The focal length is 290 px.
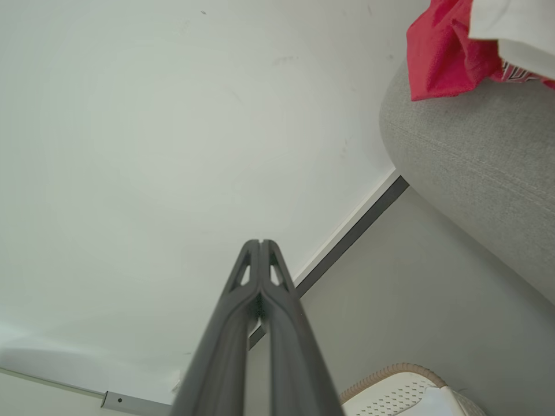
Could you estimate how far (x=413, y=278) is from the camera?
599 mm

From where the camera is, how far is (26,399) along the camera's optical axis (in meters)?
0.653

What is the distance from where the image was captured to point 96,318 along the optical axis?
0.805 meters

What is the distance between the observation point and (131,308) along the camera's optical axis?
0.800m

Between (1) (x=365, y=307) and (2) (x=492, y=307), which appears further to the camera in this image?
(1) (x=365, y=307)

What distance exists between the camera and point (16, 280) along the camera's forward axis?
70.1 cm

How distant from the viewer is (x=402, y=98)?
1.128ft

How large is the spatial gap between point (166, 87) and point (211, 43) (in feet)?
0.386

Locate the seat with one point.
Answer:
[507, 167]

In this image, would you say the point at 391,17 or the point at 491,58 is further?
the point at 391,17

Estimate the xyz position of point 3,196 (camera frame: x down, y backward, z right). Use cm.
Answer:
(-2.9, -59.6, -61.9)

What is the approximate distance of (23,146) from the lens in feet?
1.830

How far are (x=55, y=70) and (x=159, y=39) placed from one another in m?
0.203

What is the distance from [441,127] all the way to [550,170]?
0.110 meters

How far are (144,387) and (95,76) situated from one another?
1064 mm

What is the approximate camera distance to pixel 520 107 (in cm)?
20.2

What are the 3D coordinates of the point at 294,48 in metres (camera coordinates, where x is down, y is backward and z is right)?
(-0.299, -0.554, 0.031)

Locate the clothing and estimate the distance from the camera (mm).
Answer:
(444, 55), 224 mm

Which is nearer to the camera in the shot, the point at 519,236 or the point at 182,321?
the point at 519,236
